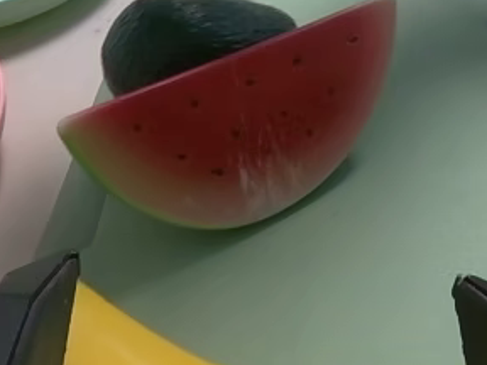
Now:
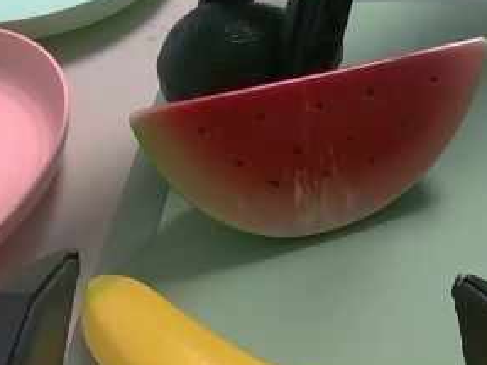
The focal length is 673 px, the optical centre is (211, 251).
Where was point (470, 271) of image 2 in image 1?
[425, 259]
